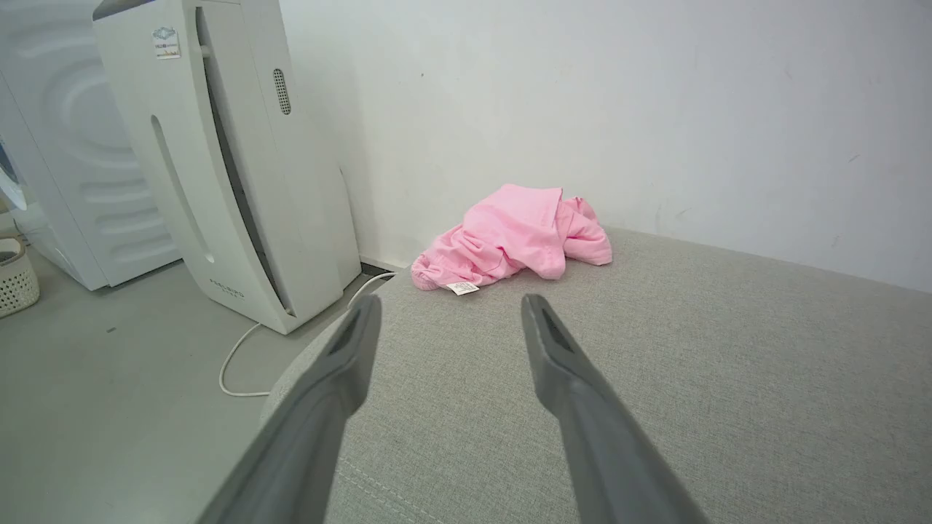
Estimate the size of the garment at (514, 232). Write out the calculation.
Actual size ≈ 19.6 cm
Opposite edges: (434, 240), (599, 225)
Size in pixels = √((599 - 434)² + (240 - 225)²) = 166 px
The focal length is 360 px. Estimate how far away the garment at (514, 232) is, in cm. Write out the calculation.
Depth = focal length × actual size / size in pixels = 360 × 19.6 / 166 = 42.5 cm
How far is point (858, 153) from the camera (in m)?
0.489
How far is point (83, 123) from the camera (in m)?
0.924
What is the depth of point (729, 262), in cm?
43.6
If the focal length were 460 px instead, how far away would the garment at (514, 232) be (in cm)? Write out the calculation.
Depth = focal length × actual size / size in pixels = 460 × 19.6 / 166 = 54.3 cm
